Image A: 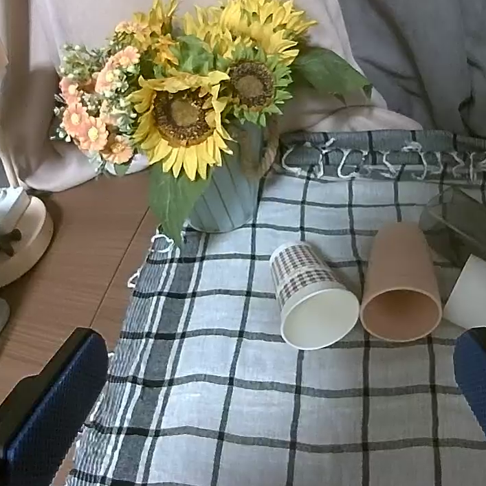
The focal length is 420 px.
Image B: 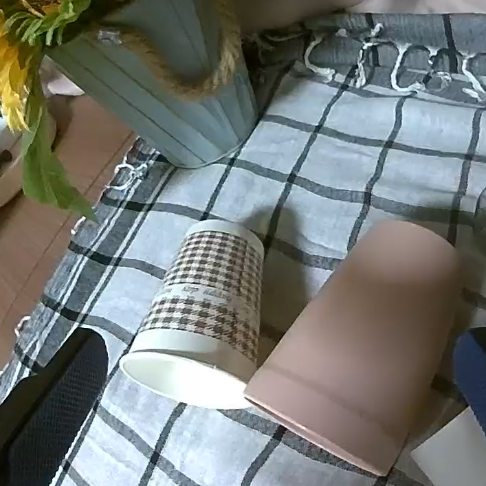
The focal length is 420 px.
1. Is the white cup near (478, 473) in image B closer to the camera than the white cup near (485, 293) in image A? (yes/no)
Yes
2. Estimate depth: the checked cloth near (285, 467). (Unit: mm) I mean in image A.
297mm
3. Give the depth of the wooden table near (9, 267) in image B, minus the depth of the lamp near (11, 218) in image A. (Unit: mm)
-131mm
